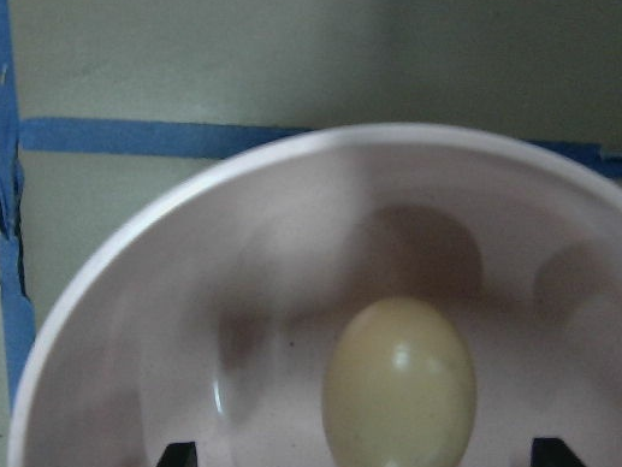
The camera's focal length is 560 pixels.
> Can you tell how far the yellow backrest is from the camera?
I can't answer that: there isn't a yellow backrest in the photo.
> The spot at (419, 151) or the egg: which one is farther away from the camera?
the egg
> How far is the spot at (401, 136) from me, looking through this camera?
~4.1 inches
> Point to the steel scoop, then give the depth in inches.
This photo doesn't show any steel scoop.
